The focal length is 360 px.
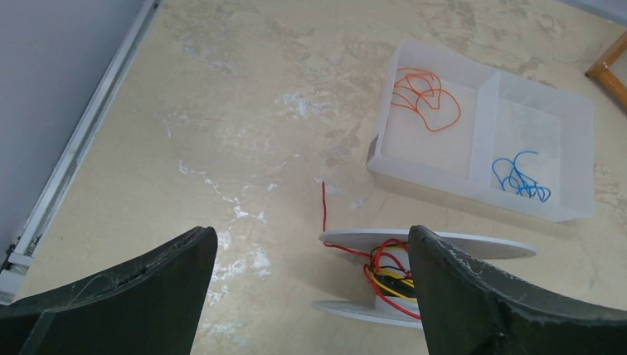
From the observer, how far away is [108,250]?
400 mm

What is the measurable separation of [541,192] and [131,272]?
0.540m

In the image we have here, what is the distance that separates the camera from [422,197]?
46.4 centimetres

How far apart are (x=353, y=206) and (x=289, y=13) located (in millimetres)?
291

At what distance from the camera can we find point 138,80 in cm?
45.4

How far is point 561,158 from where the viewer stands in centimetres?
50.7

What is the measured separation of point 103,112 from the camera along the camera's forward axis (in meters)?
0.445

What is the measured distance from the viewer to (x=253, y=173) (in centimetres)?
44.3

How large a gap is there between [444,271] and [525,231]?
451 millimetres

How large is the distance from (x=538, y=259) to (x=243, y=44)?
49.4cm

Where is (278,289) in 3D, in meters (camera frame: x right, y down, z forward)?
(-0.040, 0.128, 0.413)

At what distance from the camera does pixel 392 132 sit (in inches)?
18.87

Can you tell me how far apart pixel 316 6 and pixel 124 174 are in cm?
34.8

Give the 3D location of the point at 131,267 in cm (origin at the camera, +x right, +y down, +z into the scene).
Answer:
(-4.9, 2.4, 9.7)

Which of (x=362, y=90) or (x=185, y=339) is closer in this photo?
(x=185, y=339)

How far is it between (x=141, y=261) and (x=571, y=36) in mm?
729

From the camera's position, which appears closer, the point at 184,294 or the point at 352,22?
the point at 184,294

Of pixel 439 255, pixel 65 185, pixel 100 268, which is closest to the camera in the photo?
pixel 439 255

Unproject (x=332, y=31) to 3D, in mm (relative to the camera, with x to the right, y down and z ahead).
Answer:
(27, -212, 511)

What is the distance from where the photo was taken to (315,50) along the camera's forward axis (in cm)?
49.9

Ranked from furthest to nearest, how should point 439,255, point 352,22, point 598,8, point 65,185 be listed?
point 598,8, point 352,22, point 65,185, point 439,255

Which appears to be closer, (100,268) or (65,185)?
(100,268)

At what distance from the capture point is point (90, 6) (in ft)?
1.424
